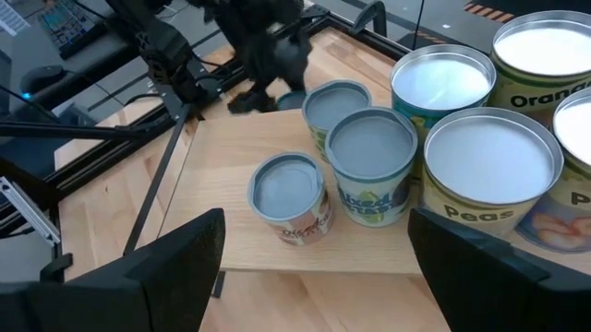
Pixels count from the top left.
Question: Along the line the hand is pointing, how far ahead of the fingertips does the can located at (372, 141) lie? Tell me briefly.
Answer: About 0.120 meters, forward only.

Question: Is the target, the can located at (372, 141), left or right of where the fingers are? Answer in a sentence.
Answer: I'd say right.

